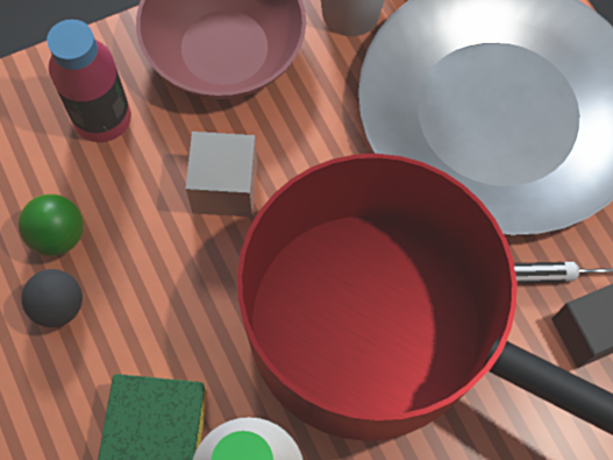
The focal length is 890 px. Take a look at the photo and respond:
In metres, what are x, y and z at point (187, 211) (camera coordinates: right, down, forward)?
(-0.087, -0.014, 0.657)

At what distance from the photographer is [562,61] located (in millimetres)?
702

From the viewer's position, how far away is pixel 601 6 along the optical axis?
1.477 m

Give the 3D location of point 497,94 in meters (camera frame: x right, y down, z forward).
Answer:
(0.148, -0.105, 0.693)

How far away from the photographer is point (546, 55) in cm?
70.6

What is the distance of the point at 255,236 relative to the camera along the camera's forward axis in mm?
561

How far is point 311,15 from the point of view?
2.367 ft

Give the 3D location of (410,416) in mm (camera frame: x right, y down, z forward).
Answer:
(59, 107, 509)

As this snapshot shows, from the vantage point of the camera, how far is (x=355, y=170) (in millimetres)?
584

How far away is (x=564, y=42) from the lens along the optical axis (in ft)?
2.308

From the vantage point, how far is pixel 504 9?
2.329 ft

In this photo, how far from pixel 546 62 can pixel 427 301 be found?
0.223m

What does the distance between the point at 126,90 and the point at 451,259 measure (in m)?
0.280

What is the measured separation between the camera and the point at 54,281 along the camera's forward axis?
1.954ft
